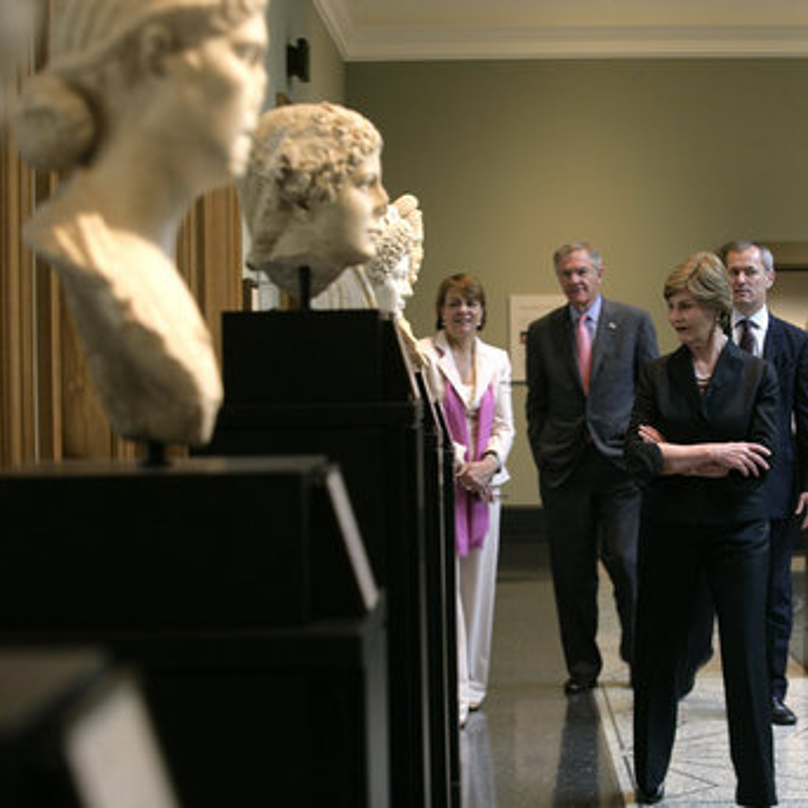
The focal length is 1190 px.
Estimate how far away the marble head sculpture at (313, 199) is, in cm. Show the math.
Edge pixels: (313, 103), (314, 297)
Physical size: about 35.7 cm
Size in the image = sqrt((314 - 313)^2 + (297 - 103)^2) = 194 px
Depth = focal length * physical size / size in the image = 1190 * 35.7 / 194 = 219.0 cm
